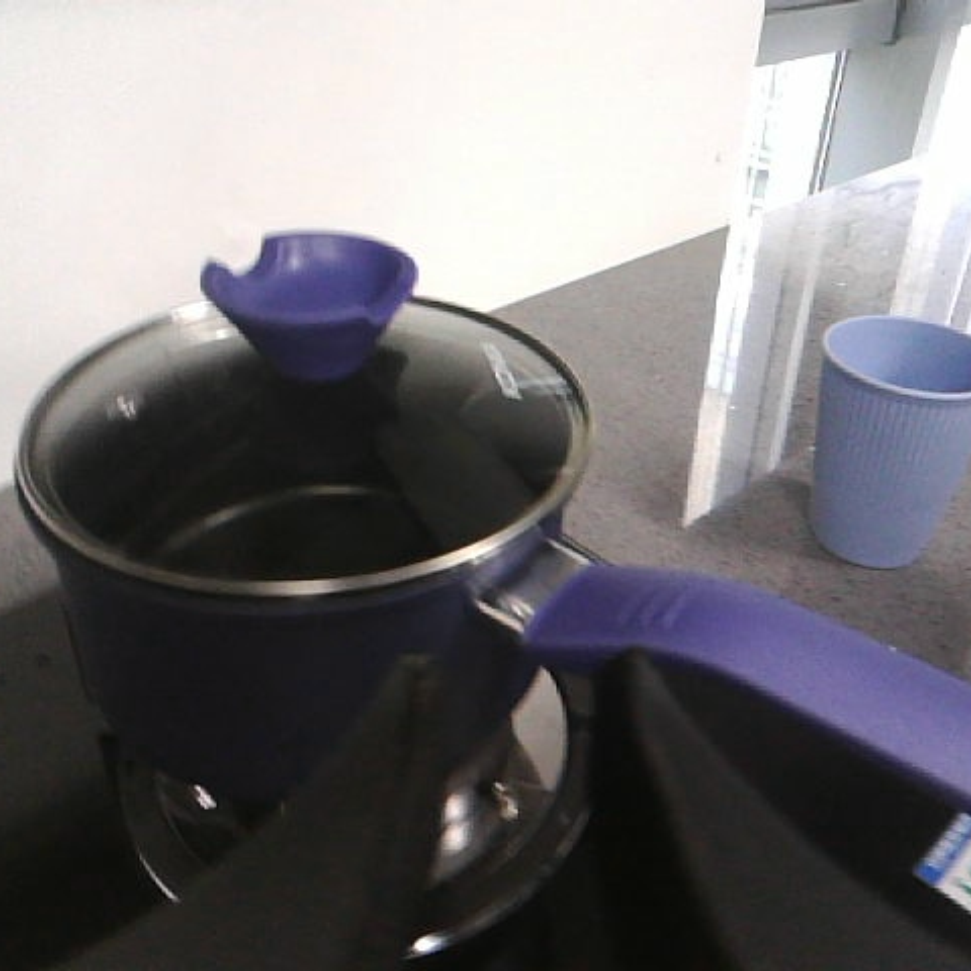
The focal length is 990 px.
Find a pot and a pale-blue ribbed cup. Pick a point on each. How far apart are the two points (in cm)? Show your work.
Pot: pixel (229, 423), depth ~ 29.3 cm
Pale-blue ribbed cup: pixel (885, 389), depth ~ 43.8 cm
Difference in the image plane ~ 24.5 cm
Depth difference = 43.8 - 29.3 = 14.5 cm
Distance = sqrt(difference in the image plane**2 + depth difference**2) = sqrt(24.5**2 + 14.5**2) = 28.5 cm
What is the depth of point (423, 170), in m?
0.626
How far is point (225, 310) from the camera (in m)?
0.263
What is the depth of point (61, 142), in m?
0.466
